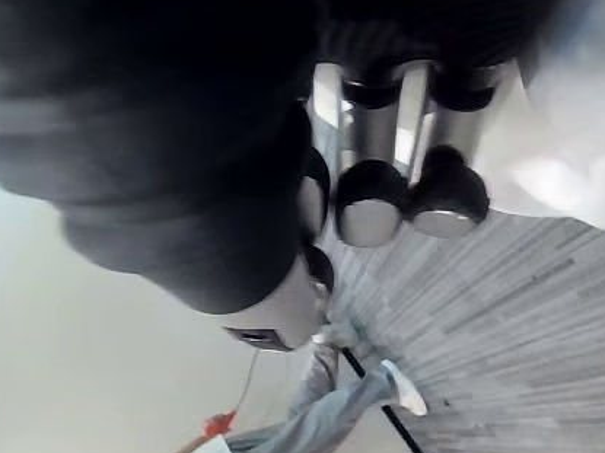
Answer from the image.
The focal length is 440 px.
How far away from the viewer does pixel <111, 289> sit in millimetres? approximately 2221 millimetres
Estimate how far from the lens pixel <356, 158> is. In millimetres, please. approximately 150 millimetres
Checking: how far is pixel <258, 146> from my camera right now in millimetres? approximately 74 millimetres
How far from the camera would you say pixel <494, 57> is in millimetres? approximately 117 millimetres
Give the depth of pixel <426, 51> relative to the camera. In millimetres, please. approximately 113 millimetres
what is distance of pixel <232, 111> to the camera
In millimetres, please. approximately 67 millimetres
